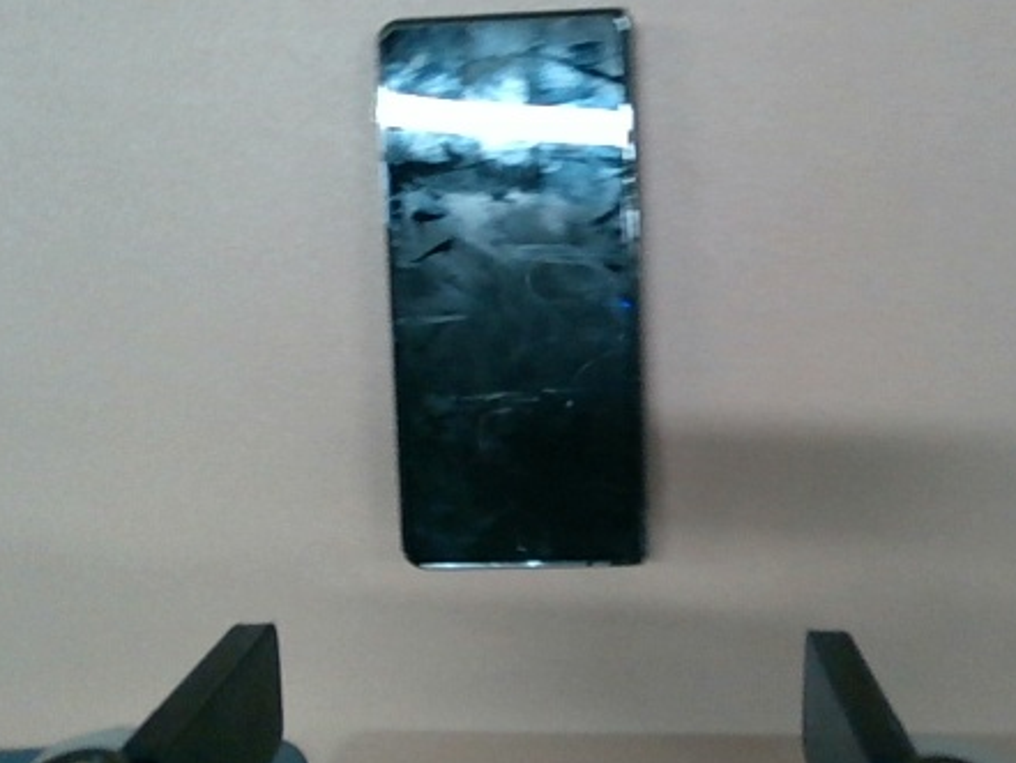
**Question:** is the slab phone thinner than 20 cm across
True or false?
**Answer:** true

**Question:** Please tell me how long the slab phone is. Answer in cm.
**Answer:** 15.9 cm

